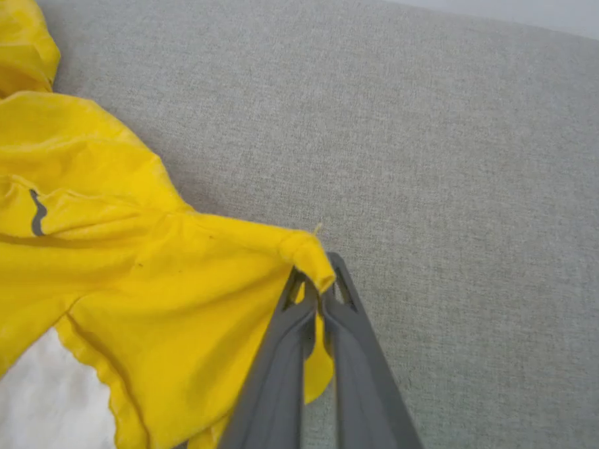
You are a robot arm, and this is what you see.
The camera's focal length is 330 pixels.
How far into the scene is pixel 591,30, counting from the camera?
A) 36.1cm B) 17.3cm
A) 36.1cm
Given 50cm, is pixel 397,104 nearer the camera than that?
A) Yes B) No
A) Yes
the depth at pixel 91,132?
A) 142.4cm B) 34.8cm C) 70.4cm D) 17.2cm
D) 17.2cm
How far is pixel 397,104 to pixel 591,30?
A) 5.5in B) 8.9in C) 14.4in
C) 14.4in
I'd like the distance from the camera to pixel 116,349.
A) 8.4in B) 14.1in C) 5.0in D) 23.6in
C) 5.0in
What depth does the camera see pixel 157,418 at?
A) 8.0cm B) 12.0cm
B) 12.0cm
